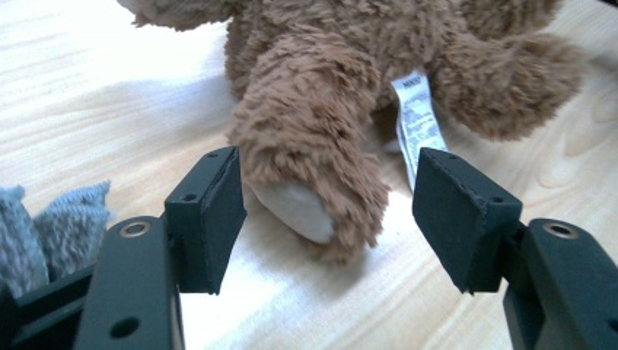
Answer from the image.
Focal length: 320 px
The surface at (x=433, y=108) sits 239 mm from the camera.
The surface at (x=591, y=114) is at a depth of 255 mm.
The surface at (x=287, y=238) is at a depth of 173 mm.
The picture puts the surface at (x=54, y=64) at a depth of 241 mm.
The surface at (x=480, y=161) lies at roughly 216 mm from the camera.
